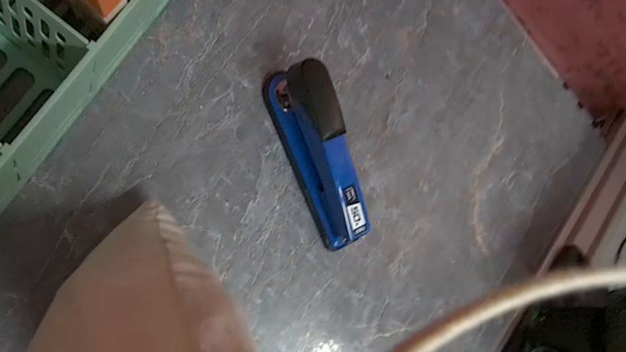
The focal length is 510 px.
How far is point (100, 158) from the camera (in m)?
0.40
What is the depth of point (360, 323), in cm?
45.1
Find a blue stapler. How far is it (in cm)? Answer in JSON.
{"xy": [300, 96], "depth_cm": 41.4}
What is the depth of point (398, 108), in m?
0.51
